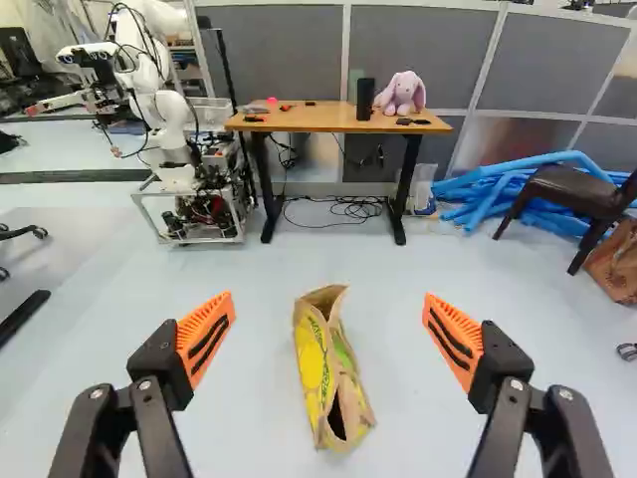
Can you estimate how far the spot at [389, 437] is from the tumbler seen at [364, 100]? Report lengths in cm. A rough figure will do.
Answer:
Approx. 139 cm.
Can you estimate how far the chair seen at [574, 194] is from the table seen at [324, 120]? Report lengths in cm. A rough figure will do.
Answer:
Approx. 136 cm.
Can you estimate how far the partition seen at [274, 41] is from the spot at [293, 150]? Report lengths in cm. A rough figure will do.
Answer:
Approx. 62 cm.
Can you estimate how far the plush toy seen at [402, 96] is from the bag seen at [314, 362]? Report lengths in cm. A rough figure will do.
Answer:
Approx. 131 cm.
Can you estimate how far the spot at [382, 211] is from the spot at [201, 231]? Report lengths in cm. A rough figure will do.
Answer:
Approx. 127 cm.
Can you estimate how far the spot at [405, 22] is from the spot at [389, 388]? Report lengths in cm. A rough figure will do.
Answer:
Approx. 180 cm.
